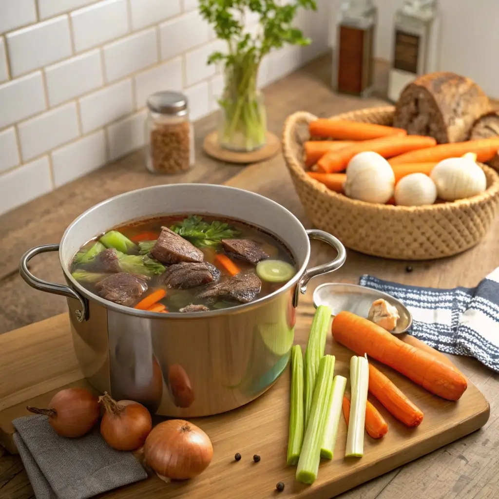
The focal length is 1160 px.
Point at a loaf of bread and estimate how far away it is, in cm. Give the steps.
Pixel: (441, 106)
Opposite edges: (395, 111), (489, 102)
Apparent size = √((489 - 395)² + (111 - 102)²) = 94 px
Actual size ≈ 12.4 cm
Distance from the camera = focal length × actual size / apparent size = 1160 × 12.4 / 94 = 153.0 cm
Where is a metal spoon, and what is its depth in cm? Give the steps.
Pixel: (358, 301)
Opposite edges: (315, 290), (412, 316)
Apparent size = √((412 - 315)² + (316 - 290)²) = 100 px
Actual size ≈ 11.1 cm
Distance from the camera = focal length × actual size / apparent size = 1160 × 11.1 / 100 = 128.8 cm
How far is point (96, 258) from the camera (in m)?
1.166
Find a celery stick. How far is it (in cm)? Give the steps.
Pixel: (316, 423)
Opposite edges: (304, 483), (328, 355)
Apparent size = √((328 - 304)² + (483 - 355)²) = 130 px
Actual size ≈ 12.3 cm
Distance from the camera = focal length × actual size / apparent size = 1160 × 12.3 / 130 = 109.8 cm
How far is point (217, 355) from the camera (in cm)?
107.1
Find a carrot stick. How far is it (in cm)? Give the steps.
Pixel: (397, 355)
Opposite edges: (333, 320), (463, 391)
Apparent size = √((463 - 333)² + (391 - 320)²) = 148 px
Actual size ≈ 15.2 cm
Distance from the camera = focal length × actual size / apparent size = 1160 × 15.2 / 148 = 119.1 cm
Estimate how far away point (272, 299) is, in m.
1.069
